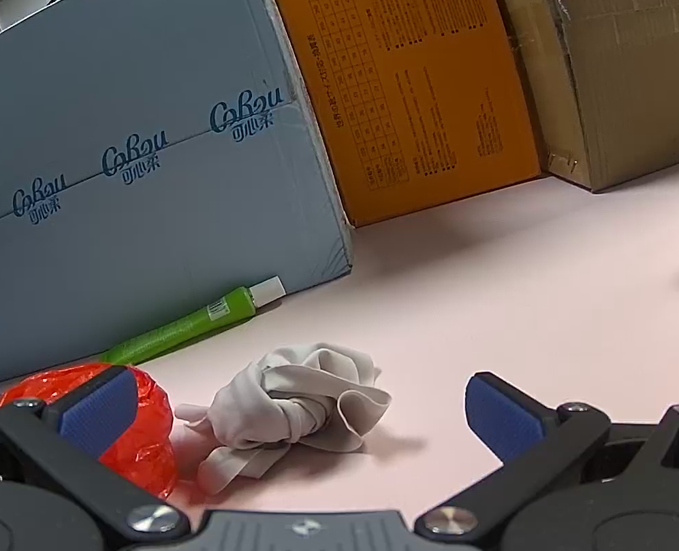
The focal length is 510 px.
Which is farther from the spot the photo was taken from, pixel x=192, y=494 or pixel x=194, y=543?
Pixel x=192, y=494.
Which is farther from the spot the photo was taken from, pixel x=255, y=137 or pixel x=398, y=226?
Pixel x=398, y=226.
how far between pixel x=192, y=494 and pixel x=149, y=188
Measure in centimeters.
~22.2 centimeters.
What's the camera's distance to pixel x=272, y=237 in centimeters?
~36.5 centimeters.
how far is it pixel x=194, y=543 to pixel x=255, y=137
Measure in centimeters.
~31.7 centimeters.
